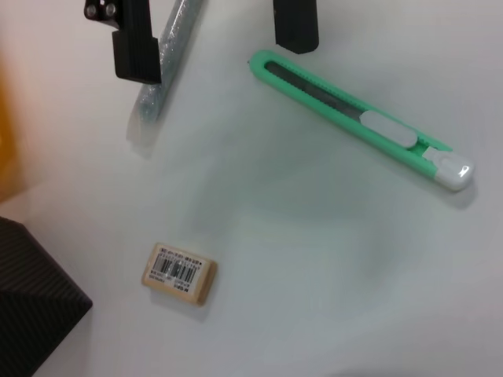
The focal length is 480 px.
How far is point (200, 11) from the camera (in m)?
0.297
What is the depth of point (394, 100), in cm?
24.7
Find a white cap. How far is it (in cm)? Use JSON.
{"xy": [454, 169], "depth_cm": 21.8}
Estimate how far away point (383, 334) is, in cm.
21.5
